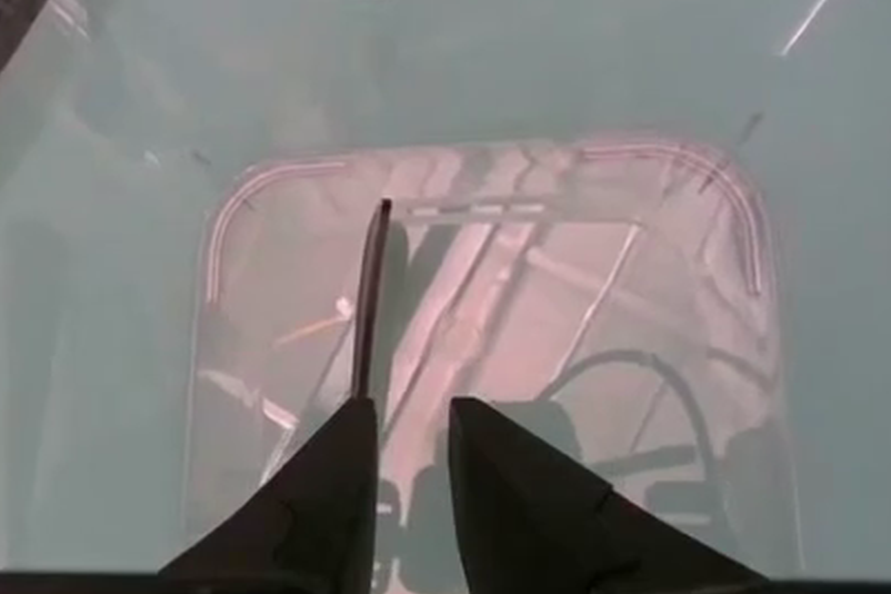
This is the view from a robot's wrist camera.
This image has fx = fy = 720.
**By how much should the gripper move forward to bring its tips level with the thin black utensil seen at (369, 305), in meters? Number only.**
0.082

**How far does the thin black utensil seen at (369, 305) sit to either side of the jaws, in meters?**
left 0.003

